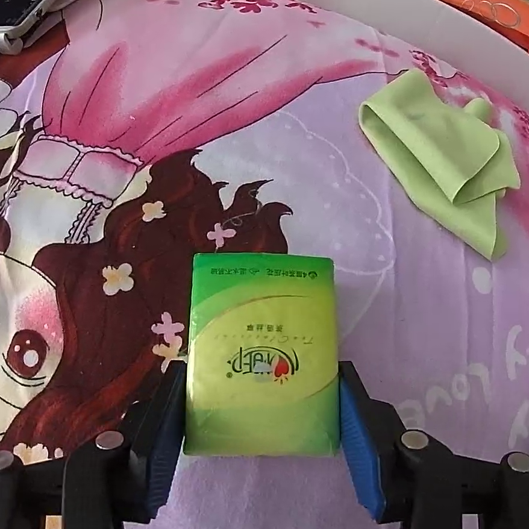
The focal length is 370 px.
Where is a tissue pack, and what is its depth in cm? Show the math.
Position in the image: (260, 382)
Opposite edges: (262, 253), (262, 454)
Size in pixels = 454 − 253 = 201 px
Actual size ≈ 6.0 cm
Distance from the camera = focal length × actual size / size in pixels = 370 × 6.0 / 201 = 11.0 cm
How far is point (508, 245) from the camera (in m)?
0.165
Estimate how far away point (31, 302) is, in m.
0.121
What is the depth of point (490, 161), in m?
0.160
